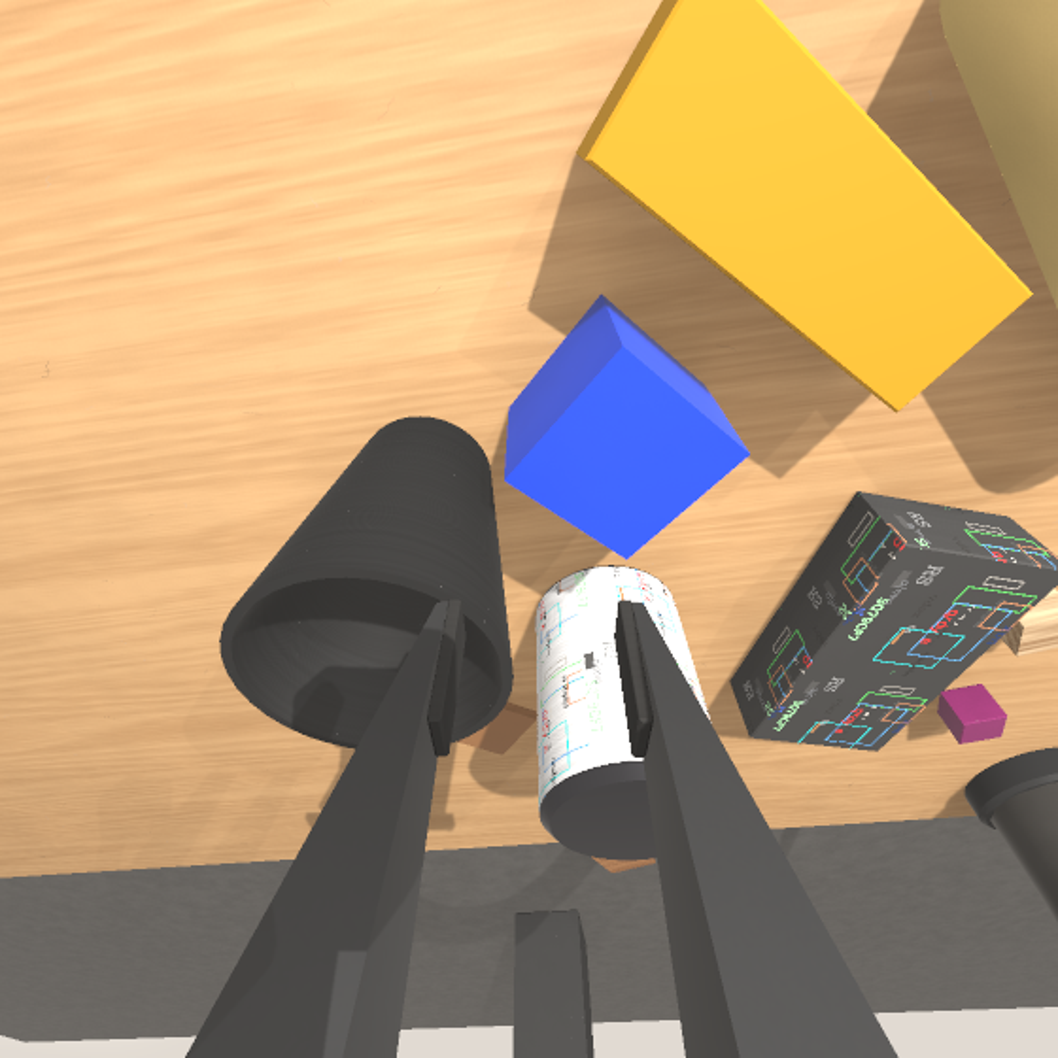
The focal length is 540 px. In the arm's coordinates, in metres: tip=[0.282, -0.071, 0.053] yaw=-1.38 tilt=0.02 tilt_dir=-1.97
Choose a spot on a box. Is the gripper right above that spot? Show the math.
Box: pixel (887, 620)
Spot straight below the gripper: (533, 368)
Offset right in the image ~ 0.155 m
Offset up in the image ~ -0.103 m
Image right, in the arm's axes = (cos(yaw), sin(yaw)) = (cos(-1.38), sin(-1.38)) = (0.190, -0.982)
Image up, in the arm's axes = (-sin(yaw), cos(yaw)) = (0.982, 0.190)
Move = offset right * image right + offset up * image up = 0.155 * (0.190, -0.982) + (-0.103) * (0.982, 0.190) = (-0.072, -0.172) m
Target = tip + move = (0.282, -0.071) + (-0.072, -0.172) = (0.210, -0.243) m
Distance to move = sqrt((-0.072)**2 + (-0.172)**2) = 0.186 m
Lined up (within 0.02 m)? 0.186 >= 0.02, so no
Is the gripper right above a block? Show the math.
Block: pixel (616, 433)
Spot straight below the gripper: (533, 368)
Offset right in the image ~ 0.024 m
Offset up in the image ~ -0.001 m
Image right, in the arm's axes = (cos(yaw), sin(yaw)) = (cos(-1.38), sin(-1.38)) = (0.190, -0.982)
Image up, in the arm's axes = (-sin(yaw), cos(yaw)) = (0.982, 0.190)
Move = offset right * image right + offset up * image up = 0.024 * (0.190, -0.982) + (-0.001) * (0.982, 0.190) = (0.004, -0.024) m
Target = tip + move = (0.282, -0.071) + (0.004, -0.024) = (0.286, -0.095) m
Distance to move = sqrt(0.004**2 + (-0.024)**2) = 0.024 m
Lined up (within 0.02 m)? 0.024 >= 0.02, so no
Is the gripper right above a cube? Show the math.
Cube: pixel (1036, 628)
Spot straight below the gripper: (533, 368)
Offset right in the image ~ 0.245 m
Offset up in the image ~ -0.126 m
Image right, in the arm's axes = (cos(yaw), sin(yaw)) = (cos(-1.38), sin(-1.38)) = (0.190, -0.982)
Image up, in the arm's axes = (-sin(yaw), cos(yaw)) = (0.982, 0.190)
Move = offset right * image right + offset up * image up = 0.245 * (0.190, -0.982) + (-0.126) * (0.982, 0.190) = (-0.077, -0.265) m
Target = tip + move = (0.282, -0.071) + (-0.077, -0.265) = (0.205, -0.336) m
Distance to move = sqrt((-0.077)**2 + (-0.265)**2) = 0.276 m
Lined up (within 0.02 m)? 0.276 >= 0.02, so no
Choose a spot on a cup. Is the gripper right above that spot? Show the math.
Cup: pixel (369, 628)
Spot straight below the gripper: (533, 368)
Offset right in the image ~ -0.064 m
Offset up in the image ~ -0.076 m
Image right, in the arm's axes = (cos(yaw), sin(yaw)) = (cos(-1.38), sin(-1.38)) = (0.190, -0.982)
Image up, in the arm's axes = (-sin(yaw), cos(yaw)) = (0.982, 0.190)
Move = offset right * image right + offset up * image up = -0.064 * (0.190, -0.982) + (-0.076) * (0.982, 0.190) = (-0.087, 0.048) m
Target = tip + move = (0.282, -0.071) + (-0.087, 0.048) = (0.195, -0.023) m
Distance to move = sqrt((-0.087)**2 + 0.048**2) = 0.099 m
Lined up (within 0.02 m)? 0.099 >= 0.02, so no
